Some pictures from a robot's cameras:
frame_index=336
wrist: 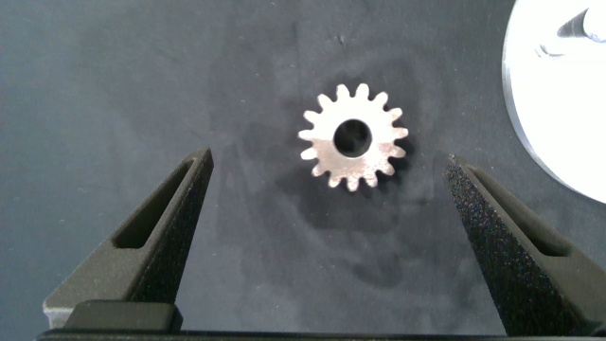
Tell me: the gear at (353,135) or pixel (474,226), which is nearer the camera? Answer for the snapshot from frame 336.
pixel (474,226)

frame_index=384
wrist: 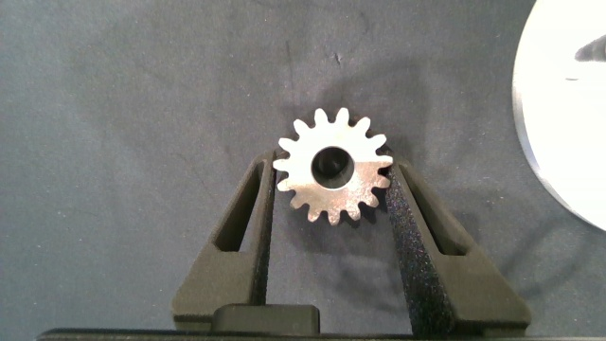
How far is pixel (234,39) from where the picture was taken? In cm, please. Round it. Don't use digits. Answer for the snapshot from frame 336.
fourteen centimetres

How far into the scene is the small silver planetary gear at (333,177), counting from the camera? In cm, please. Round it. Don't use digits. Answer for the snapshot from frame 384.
twelve centimetres

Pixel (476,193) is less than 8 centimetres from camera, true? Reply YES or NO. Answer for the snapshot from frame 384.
NO

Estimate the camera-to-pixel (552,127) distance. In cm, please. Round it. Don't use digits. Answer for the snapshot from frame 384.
twelve centimetres

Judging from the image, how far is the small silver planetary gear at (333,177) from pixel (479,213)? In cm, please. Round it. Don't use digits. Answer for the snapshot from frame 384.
seven centimetres

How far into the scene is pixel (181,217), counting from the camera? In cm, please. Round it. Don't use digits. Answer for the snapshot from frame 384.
fourteen centimetres

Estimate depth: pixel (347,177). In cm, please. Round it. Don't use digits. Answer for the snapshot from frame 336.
twelve centimetres

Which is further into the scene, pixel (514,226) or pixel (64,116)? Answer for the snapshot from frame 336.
pixel (64,116)

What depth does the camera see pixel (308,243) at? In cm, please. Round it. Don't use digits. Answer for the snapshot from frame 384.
fourteen centimetres

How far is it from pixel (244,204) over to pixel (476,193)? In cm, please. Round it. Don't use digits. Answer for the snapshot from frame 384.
ten centimetres

